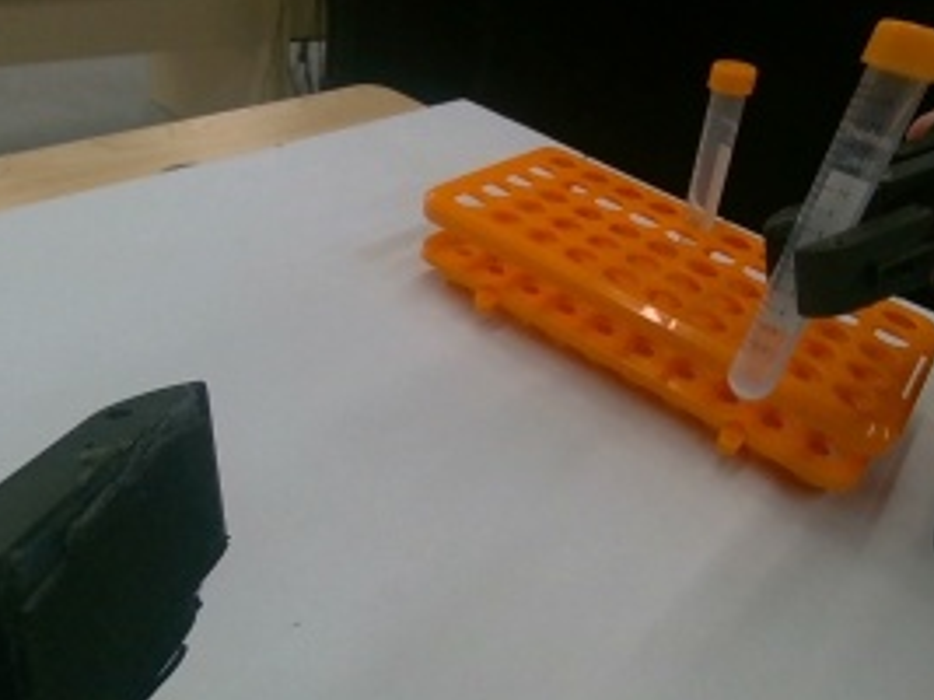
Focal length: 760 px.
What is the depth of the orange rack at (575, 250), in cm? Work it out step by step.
True size ≈ 24.0 cm
Edges: (427, 196), (905, 421)
Size in the image = √((905 − 427)² + (421 − 196)²) = 528 px
Depth = focal length × true size / size in the image = 760 × 24.0 / 528 = 34.5 cm
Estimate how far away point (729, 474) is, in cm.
33.3
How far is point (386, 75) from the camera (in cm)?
141.4
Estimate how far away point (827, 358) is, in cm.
33.2
